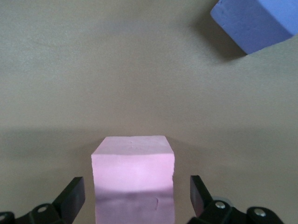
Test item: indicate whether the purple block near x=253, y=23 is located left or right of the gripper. right
